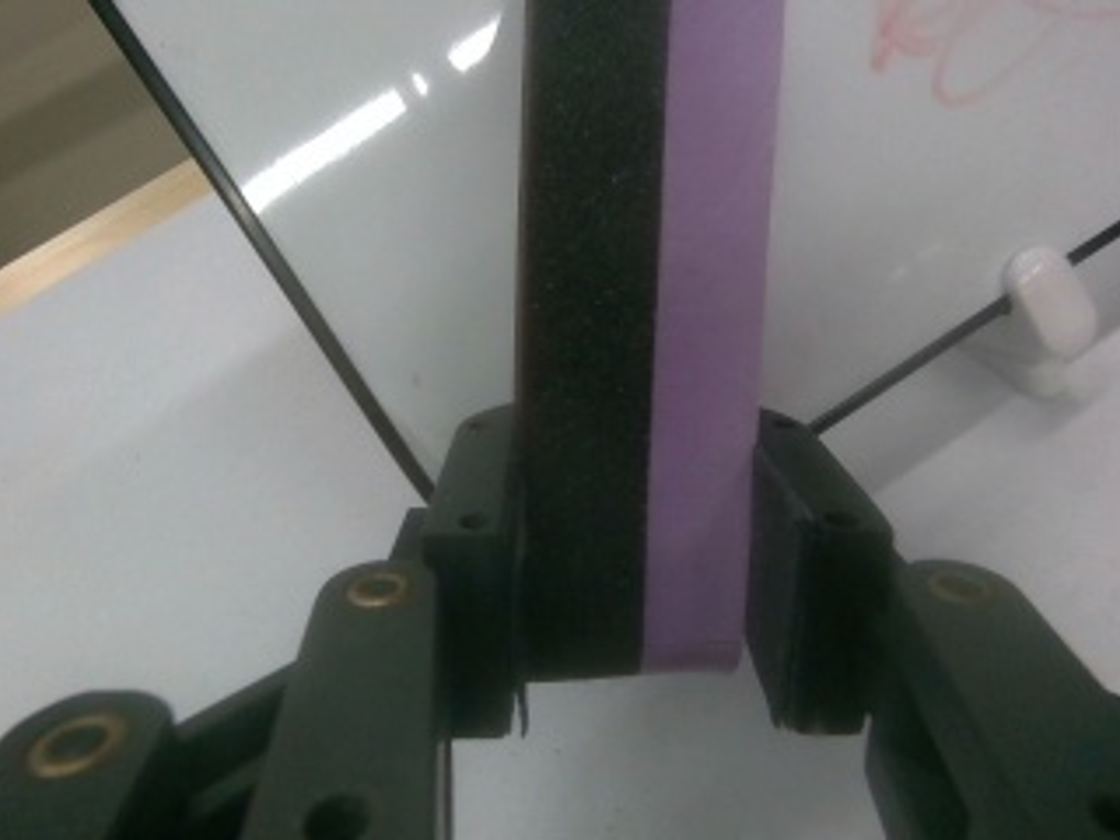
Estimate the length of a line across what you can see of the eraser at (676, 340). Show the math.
Actual span ≈ 2.7 cm
Endpoints: (520, 337), (761, 343)
Span in the image = sqrt((761 - 520)^2 + (343 - 337)^2) = 241 px
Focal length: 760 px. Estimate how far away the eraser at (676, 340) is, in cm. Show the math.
Depth = focal length * actual span / span in the image = 760 * 2.7 / 241 = 8.5 cm
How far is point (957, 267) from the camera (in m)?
0.150
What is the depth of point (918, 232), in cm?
14.8
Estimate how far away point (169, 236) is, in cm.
32.1
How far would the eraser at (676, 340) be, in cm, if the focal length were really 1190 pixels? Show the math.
Depth = focal length * actual span / span in the image = 1190 * 2.7 / 241 = 13.3 cm
